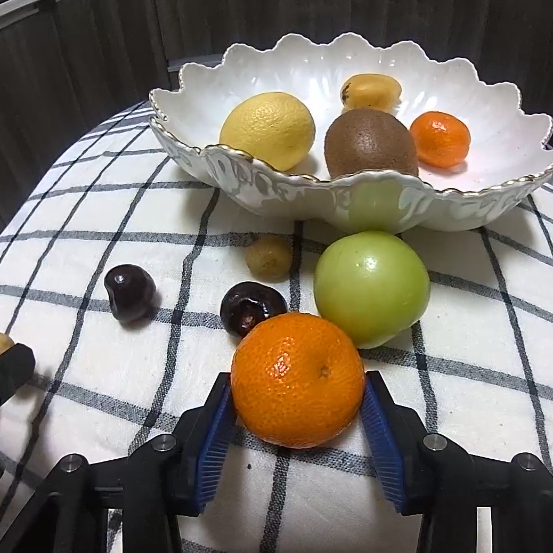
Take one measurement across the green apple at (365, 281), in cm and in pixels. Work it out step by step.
True size ≈ 4.5 cm
Endpoints: (327, 247), (413, 324)
Apparent size = √((413 − 327)² + (324 − 247)²) = 115 px
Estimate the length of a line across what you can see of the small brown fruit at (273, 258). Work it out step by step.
True size ≈ 2.4 cm
Endpoints: (244, 258), (293, 258)
Apparent size = 293 − 244 = 49 px
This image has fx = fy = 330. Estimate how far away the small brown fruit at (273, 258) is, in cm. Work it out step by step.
Distance = focal length × true size / apparent size = 330 × 2.4 / 49 = 16.2 cm
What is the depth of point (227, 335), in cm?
15.0
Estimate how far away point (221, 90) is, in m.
0.24
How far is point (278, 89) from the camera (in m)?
0.27
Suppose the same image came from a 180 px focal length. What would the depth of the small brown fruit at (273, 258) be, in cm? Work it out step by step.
Distance = focal length × true size / apparent size = 180 × 2.4 / 49 = 8.8 cm
